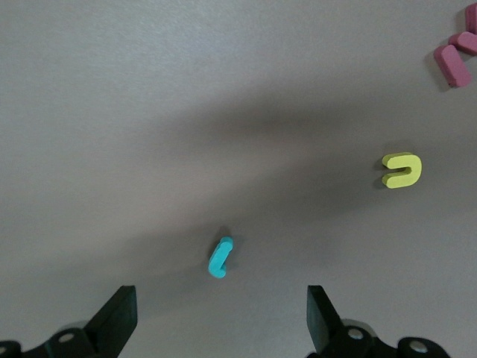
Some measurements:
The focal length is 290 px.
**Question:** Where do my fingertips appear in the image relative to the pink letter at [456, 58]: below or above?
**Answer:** In the image, the fingertips are below the pink letter at [456, 58].

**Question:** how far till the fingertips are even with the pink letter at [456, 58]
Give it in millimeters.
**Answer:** About 25 mm along the axis.

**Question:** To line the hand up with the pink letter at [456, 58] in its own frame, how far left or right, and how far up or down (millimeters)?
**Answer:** The gripper should go 143 mm right and 137 mm up.

